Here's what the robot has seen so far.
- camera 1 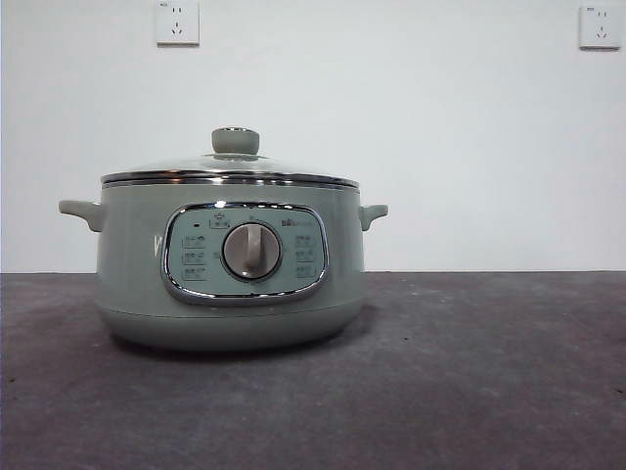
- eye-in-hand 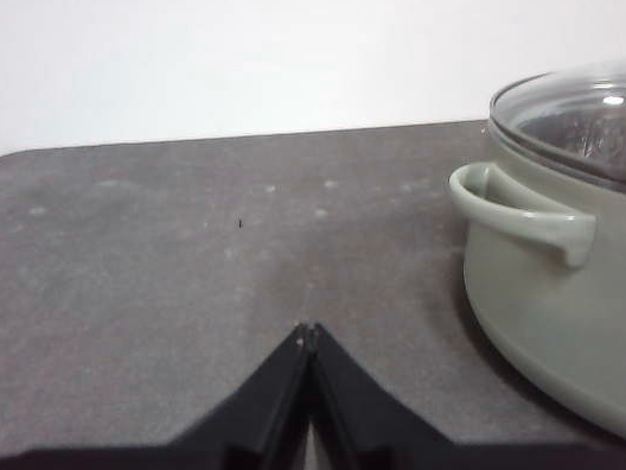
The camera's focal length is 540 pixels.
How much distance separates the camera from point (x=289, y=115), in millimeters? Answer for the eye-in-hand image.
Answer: Its depth is about 753mm.
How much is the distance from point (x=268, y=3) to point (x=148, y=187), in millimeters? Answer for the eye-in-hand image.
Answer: Roughly 286mm.
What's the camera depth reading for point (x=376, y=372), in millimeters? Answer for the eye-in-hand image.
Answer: Maybe 322mm.
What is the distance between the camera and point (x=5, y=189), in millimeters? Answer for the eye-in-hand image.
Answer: 610mm.
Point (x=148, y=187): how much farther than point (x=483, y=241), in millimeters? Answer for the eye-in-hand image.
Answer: I'd say 292mm.
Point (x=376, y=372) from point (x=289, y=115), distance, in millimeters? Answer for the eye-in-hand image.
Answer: It's about 503mm.
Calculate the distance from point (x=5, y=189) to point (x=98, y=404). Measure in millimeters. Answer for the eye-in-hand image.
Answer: Approximately 406mm.
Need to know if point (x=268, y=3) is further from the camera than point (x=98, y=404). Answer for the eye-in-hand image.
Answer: Yes
